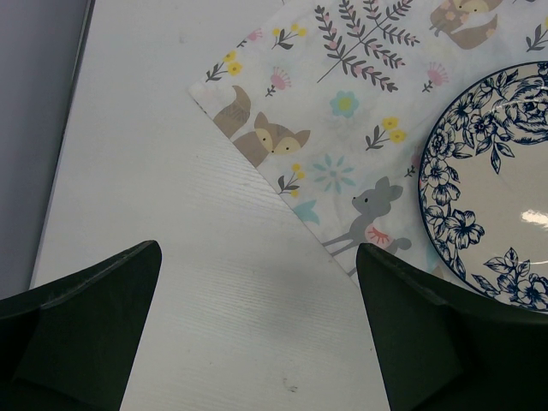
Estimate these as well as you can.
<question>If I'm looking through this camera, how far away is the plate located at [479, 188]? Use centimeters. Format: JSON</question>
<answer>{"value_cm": 30.3}</answer>
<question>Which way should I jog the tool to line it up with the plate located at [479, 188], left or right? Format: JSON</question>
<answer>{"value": "right"}</answer>
